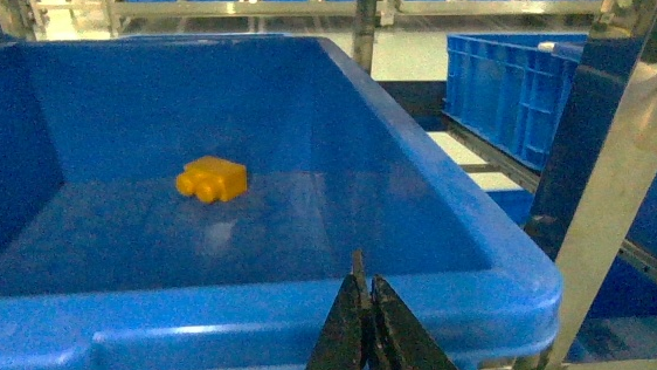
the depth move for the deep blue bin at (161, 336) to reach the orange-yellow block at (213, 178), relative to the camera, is farther
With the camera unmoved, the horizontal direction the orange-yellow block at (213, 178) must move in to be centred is right.
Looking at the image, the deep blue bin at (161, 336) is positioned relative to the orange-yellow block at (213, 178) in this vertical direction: down.
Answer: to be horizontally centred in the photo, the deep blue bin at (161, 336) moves right.
